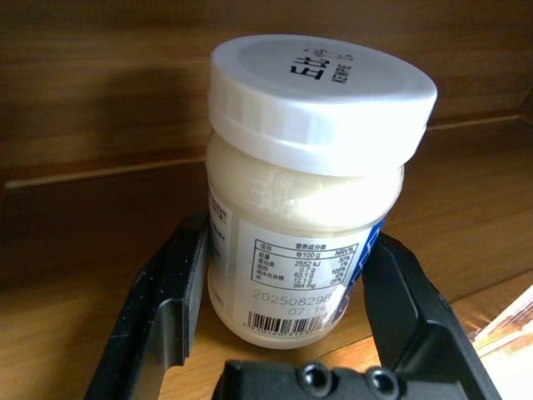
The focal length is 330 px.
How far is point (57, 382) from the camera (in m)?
0.093
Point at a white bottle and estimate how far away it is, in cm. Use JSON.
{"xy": [319, 120], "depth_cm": 6.0}
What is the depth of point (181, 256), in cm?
8.1
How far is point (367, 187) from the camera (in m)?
0.072
